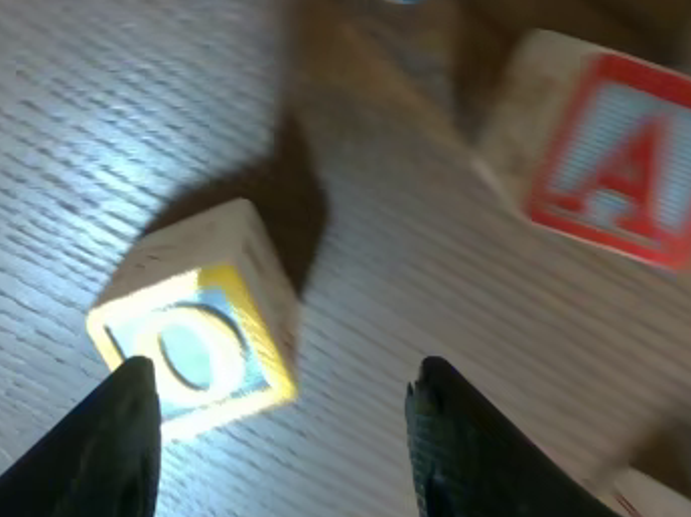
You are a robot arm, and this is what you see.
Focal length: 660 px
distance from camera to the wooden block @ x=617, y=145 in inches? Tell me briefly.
It's roughly 3.9 inches from the lens.
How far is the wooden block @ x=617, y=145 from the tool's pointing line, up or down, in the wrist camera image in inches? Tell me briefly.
Estimate: 1.2 inches up.
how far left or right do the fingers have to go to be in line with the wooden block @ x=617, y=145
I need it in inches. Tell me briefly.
Just about 2.1 inches to the right.
